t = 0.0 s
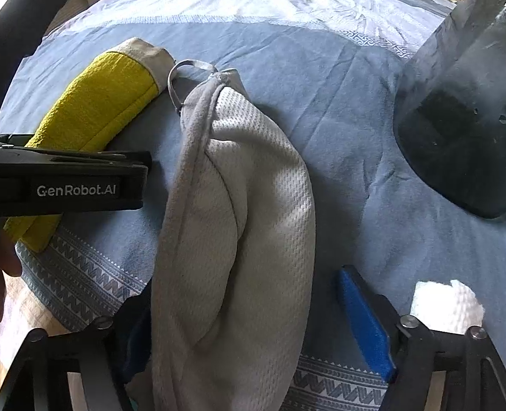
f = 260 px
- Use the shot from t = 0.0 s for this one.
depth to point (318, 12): 28.4 cm
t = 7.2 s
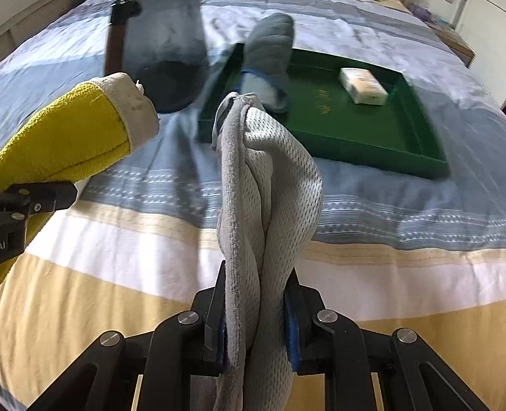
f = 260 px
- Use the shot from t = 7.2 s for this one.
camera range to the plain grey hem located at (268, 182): 11.6 cm
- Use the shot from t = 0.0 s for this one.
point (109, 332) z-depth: 6.6 cm
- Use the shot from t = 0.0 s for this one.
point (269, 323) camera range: 9.2 cm
